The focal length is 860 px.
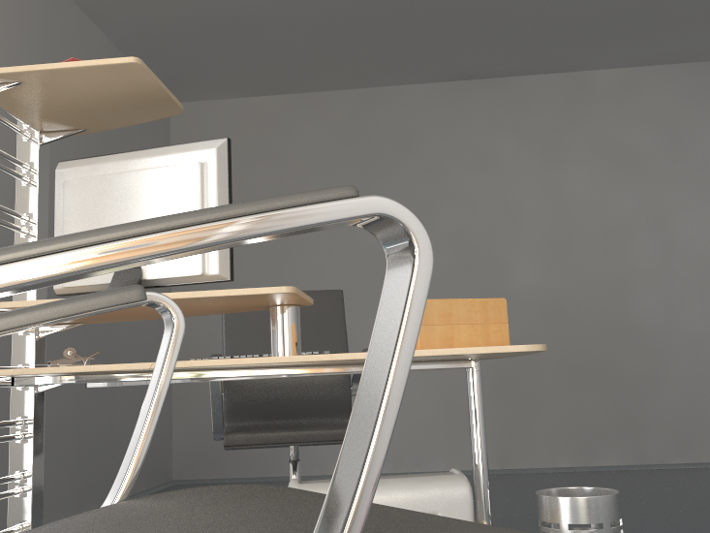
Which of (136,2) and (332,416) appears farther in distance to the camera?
(136,2)

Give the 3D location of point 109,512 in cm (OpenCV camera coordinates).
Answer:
(-26, 26, 91)

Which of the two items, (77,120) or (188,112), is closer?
(77,120)

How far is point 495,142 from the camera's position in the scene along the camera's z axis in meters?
6.62

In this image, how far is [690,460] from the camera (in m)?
6.19

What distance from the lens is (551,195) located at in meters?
6.53

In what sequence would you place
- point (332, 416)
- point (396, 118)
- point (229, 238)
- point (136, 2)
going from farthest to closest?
1. point (396, 118)
2. point (136, 2)
3. point (332, 416)
4. point (229, 238)

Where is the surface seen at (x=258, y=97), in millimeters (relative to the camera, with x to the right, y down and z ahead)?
(-779, -1360, 6850)

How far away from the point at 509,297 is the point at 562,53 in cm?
183

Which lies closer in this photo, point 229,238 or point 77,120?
point 229,238

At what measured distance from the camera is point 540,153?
658cm

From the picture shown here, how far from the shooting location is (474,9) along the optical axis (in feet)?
17.8

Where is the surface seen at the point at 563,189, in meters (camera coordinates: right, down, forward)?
(1.58, -0.58, 6.52)

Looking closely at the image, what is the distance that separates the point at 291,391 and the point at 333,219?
9.06 ft

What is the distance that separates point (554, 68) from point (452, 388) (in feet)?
8.35

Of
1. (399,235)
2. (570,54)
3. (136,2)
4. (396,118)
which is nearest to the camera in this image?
(399,235)

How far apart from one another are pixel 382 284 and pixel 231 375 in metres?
4.47

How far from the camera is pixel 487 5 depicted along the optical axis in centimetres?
538

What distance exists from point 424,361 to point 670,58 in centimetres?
510

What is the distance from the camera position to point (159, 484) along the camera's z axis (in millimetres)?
6183

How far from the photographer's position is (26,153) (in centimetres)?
257

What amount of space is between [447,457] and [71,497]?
109 inches

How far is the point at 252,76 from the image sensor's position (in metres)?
6.39
